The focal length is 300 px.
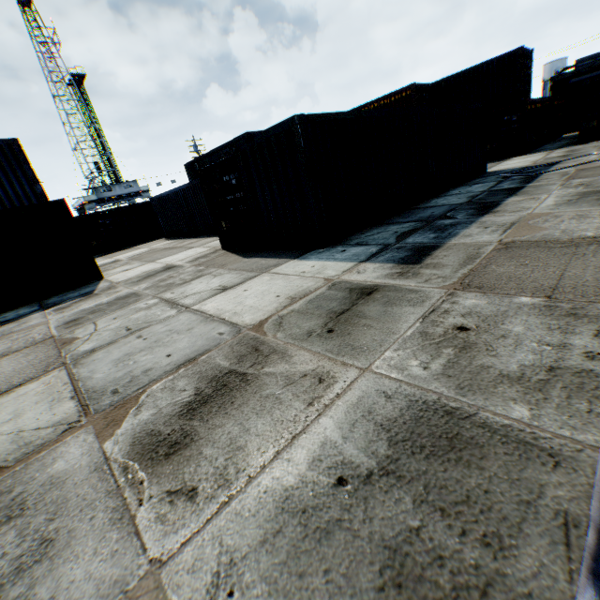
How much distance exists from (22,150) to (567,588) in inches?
741

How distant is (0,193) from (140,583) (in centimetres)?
1701

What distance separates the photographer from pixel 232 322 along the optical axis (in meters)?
4.50

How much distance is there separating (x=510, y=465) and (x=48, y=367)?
18.9ft

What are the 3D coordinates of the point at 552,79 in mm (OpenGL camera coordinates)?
(38162, 33347, -45312)

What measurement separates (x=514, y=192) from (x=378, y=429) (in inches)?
370

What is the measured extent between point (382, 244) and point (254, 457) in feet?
18.3

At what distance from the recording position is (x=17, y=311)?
9281mm

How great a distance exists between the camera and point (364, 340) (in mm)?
3211

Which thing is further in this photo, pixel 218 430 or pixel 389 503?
pixel 218 430

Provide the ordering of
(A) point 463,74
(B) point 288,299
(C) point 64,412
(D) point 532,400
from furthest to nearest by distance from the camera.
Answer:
1. (A) point 463,74
2. (B) point 288,299
3. (C) point 64,412
4. (D) point 532,400

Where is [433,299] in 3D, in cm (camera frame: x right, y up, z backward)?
(165, 1, -371)

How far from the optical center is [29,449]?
281 centimetres

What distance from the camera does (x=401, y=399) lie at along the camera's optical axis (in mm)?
2314

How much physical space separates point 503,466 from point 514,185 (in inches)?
428

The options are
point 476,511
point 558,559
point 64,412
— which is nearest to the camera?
point 558,559

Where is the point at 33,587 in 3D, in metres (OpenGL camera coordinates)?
(-1.48, -1.60, -1.67)

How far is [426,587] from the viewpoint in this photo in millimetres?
1294

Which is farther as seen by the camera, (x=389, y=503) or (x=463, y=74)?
(x=463, y=74)

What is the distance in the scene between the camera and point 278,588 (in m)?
1.41

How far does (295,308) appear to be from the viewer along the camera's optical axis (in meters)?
4.44

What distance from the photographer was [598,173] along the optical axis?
8273mm

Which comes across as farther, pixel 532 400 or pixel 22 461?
pixel 22 461
